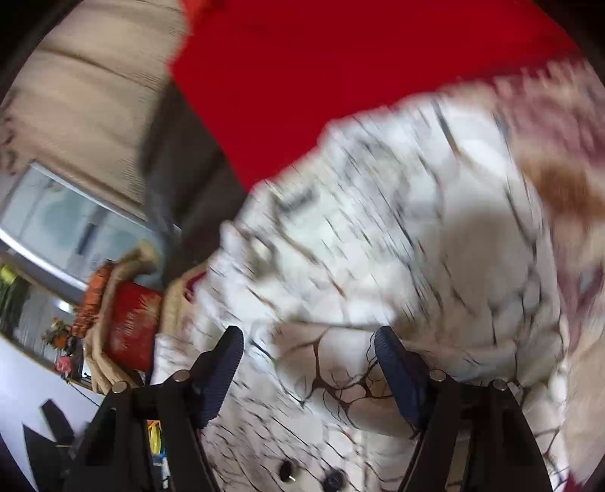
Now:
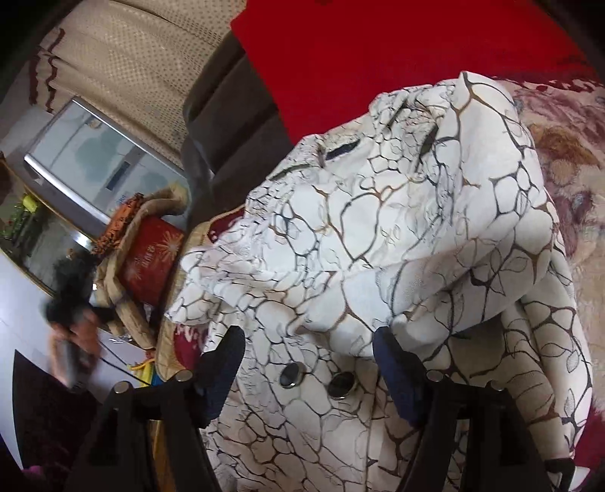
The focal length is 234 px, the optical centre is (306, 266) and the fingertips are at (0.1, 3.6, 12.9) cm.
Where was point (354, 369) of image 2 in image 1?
[343, 468]
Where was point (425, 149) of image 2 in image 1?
[394, 210]
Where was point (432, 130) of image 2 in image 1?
[400, 182]
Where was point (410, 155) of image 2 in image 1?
[376, 214]
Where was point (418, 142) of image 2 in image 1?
[383, 195]
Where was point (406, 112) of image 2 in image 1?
[364, 154]
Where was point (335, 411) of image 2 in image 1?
out of view
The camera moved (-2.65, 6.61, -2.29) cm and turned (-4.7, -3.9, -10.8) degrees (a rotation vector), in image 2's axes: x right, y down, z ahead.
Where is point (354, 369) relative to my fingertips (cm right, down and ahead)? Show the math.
Same point in image 1: (343, 468)
Lens distortion: too large to triangulate
Estimated depth ≈ 15.6 cm
Right of the camera ≈ 3.5 cm
Down from the camera ≈ 7.6 cm
From the fingertips = (right, down, depth) - fingertips = (3.5, 7.6, 15.6) - (0.1, 3.6, 12.9) = (3.4, 4.0, 2.7) cm
Between the fingers? no
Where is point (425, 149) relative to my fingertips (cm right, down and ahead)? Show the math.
Same point in image 1: (394, 210)
Lens distortion: too large to triangulate
Estimated depth ≈ 17.0 cm
Right of the camera ≈ 10.7 cm
Down from the camera ≈ -10.4 cm
From the fingertips = (right, down, depth) - fingertips = (10.7, -10.4, 17.0) - (0.1, 3.6, 12.9) = (10.6, -14.0, 4.1) cm
Between the fingers? no
